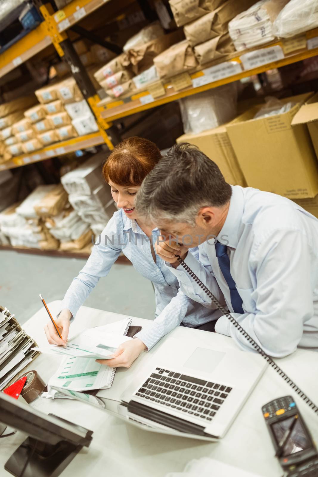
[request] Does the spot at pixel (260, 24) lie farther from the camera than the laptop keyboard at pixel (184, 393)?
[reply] Yes
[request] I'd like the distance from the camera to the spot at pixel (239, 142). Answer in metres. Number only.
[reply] 2.05
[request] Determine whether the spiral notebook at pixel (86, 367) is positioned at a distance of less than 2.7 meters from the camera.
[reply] Yes
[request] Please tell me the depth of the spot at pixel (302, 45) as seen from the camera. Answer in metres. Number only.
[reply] 1.79
